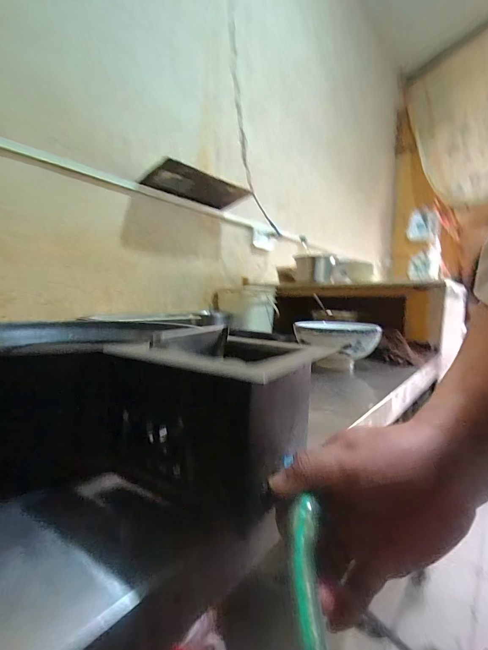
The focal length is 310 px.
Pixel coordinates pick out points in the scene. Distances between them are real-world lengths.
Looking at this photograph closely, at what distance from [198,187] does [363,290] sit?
0.671m

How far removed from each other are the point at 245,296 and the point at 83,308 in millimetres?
541

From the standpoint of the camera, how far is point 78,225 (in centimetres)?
88.9

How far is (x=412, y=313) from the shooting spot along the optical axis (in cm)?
104.3

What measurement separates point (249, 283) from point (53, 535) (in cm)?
102.9

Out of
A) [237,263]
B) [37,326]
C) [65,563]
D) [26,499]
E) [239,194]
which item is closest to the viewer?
[65,563]

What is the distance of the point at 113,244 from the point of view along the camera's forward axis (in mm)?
952

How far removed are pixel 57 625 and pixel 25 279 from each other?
0.825m

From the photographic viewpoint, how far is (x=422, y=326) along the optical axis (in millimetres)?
1054

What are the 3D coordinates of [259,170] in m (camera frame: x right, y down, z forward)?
(0.075, -0.732, 1.479)

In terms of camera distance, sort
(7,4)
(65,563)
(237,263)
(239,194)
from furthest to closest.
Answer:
(237,263) → (239,194) → (7,4) → (65,563)

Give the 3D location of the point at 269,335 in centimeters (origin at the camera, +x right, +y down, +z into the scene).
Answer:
(7.5, 3.2, 92.9)

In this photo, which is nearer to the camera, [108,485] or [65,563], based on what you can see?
[65,563]

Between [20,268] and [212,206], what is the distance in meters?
0.677

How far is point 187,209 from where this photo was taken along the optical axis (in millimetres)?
1150

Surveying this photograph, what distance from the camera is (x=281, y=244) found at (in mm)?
1533

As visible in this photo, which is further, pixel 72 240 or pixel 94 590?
pixel 72 240

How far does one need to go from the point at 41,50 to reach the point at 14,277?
51.1 centimetres

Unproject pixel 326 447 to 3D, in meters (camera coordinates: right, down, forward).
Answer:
(0.059, 0.087, 0.223)

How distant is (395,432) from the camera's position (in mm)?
218

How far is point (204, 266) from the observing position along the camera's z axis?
1.153 m

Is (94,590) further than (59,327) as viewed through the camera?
No

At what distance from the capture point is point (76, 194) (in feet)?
2.883
